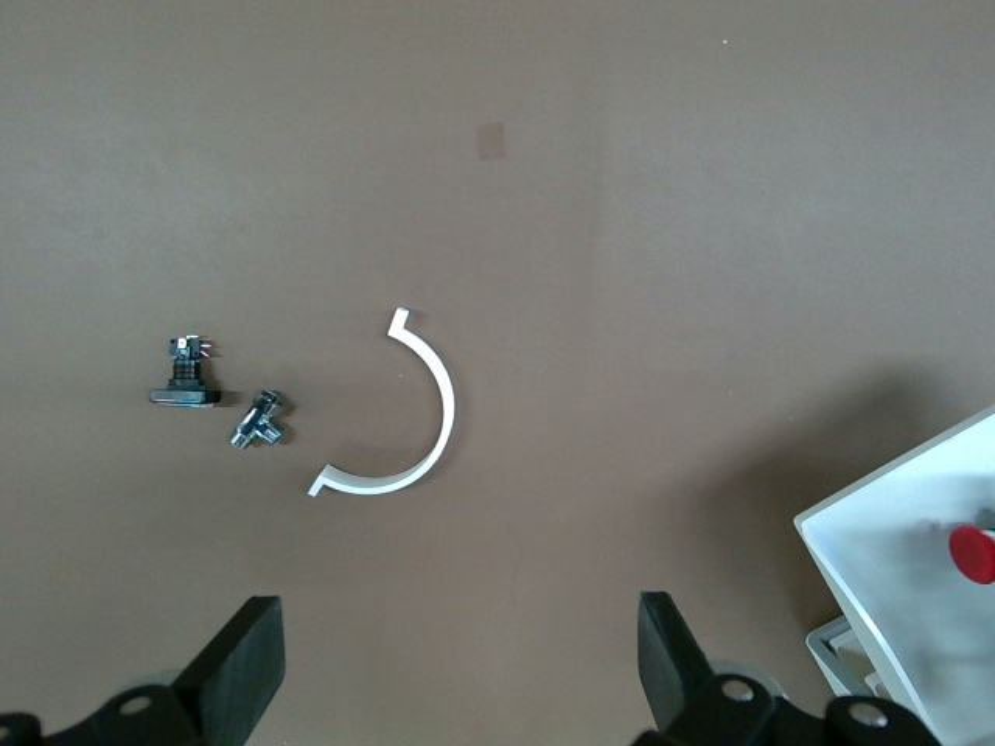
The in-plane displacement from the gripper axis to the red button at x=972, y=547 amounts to 0.33m to the right and 0.07m down.
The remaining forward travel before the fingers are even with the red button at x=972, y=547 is 0.24m.
